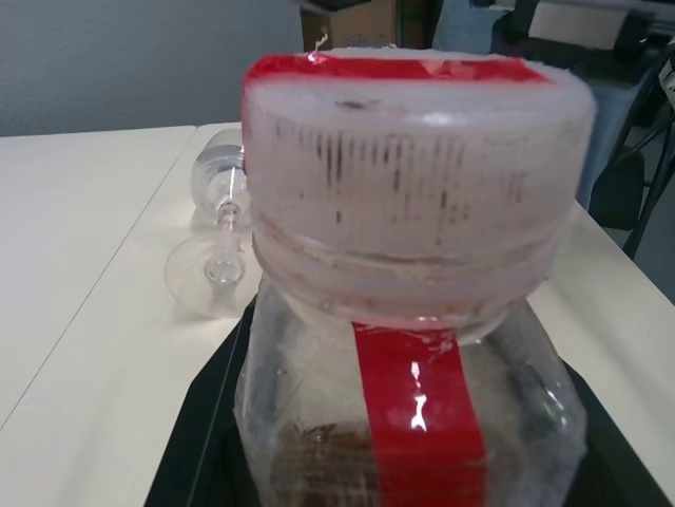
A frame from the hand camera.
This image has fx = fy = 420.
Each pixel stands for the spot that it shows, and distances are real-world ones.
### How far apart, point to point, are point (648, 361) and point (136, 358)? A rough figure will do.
The estimated distance from point (136, 358) to point (648, 361) is 30 centimetres.

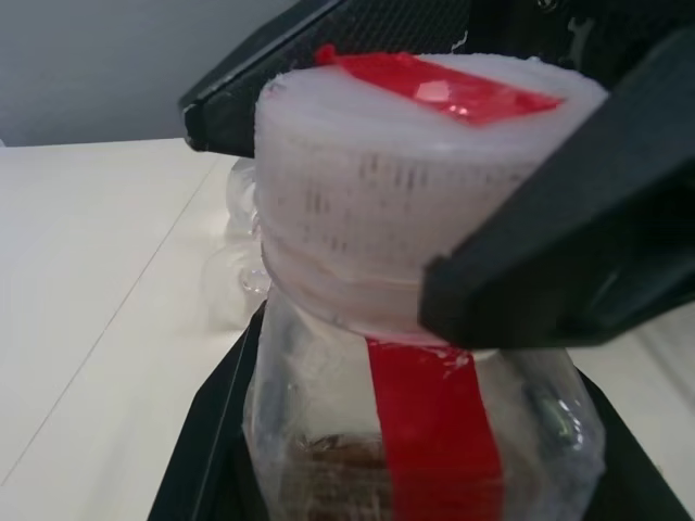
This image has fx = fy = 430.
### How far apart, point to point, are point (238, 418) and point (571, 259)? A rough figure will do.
The estimated distance from point (571, 259) to point (238, 418) is 5 centimetres.

